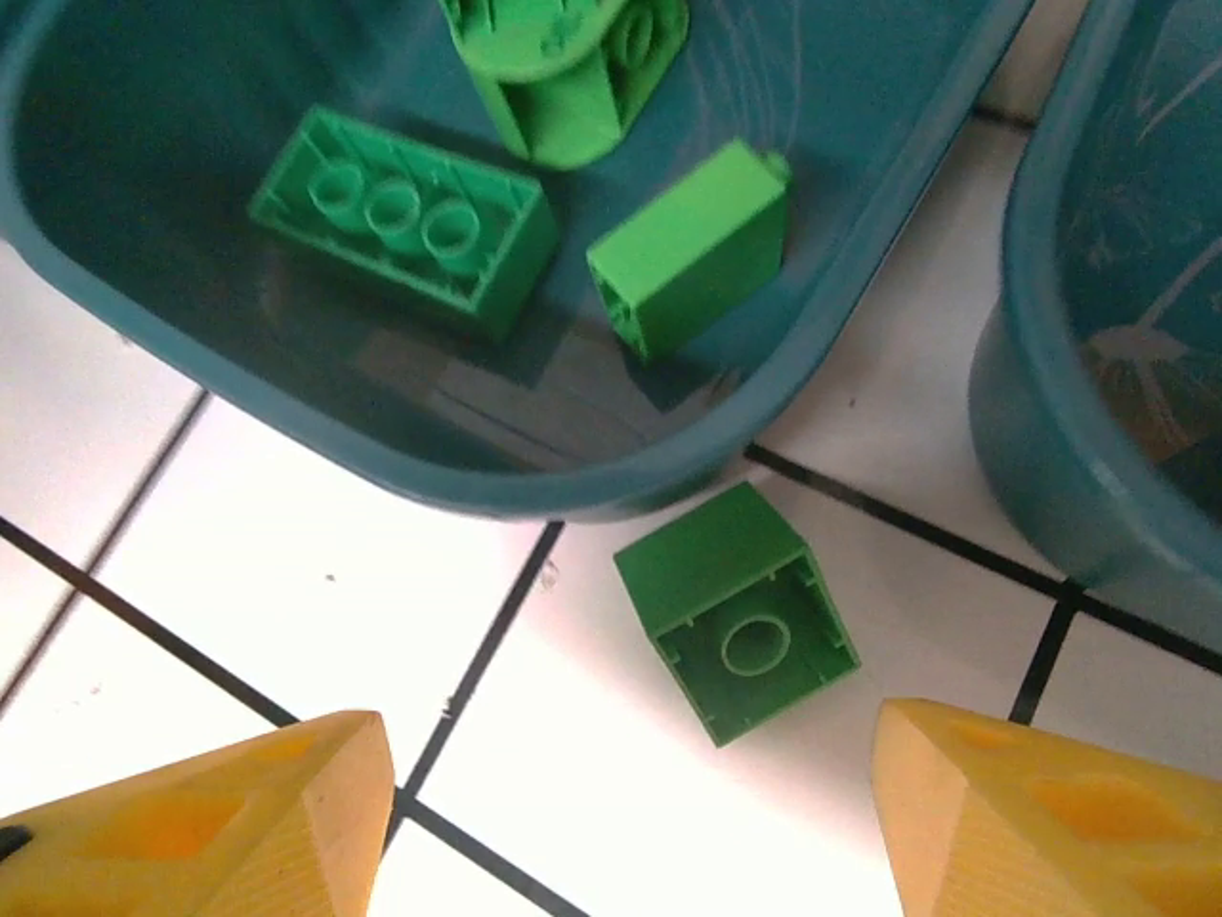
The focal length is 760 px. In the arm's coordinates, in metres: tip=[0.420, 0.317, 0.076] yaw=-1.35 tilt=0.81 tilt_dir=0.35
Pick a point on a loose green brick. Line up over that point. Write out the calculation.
Loose green brick: at (736, 612)
Going straight down, the gripper lands at: (670, 738)
Error right in the image ≈ 0.014 m
Error up in the image ≈ 0.021 m
Image right, in the arm's axes = (cos(yaw), sin(yaw)) = (cos(-1.35), sin(-1.35)) = (0.219, -0.976)
Image up, in the arm's axes = (-sin(yaw), cos(yaw)) = (0.976, 0.219)
Move = error right × image right + error up × image up = 0.014 × (0.219, -0.976) + 0.021 × (0.976, 0.219) = (0.024, -0.009) m
New position = tip + move = (0.420, 0.317) + (0.024, -0.009) = (0.444, 0.308) m
Length of the move = √(0.024² + (-0.009)²) = 0.026 m
Lined up before the move (within 0.02 m)? 0.026 ≥ 0.02, so no
